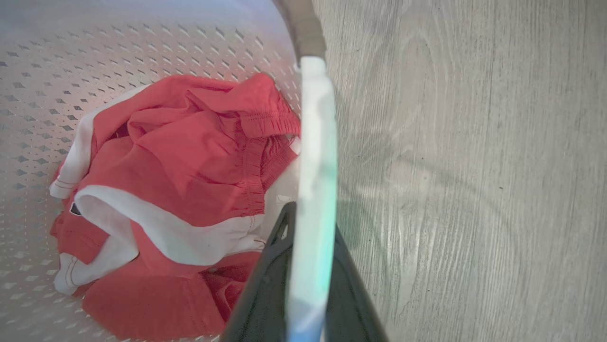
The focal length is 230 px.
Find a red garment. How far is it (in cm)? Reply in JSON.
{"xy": [186, 156], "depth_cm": 16.5}
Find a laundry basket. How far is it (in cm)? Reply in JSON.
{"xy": [89, 49], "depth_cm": 16.6}
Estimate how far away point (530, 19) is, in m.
0.206
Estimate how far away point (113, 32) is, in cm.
15.4
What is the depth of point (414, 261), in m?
0.211
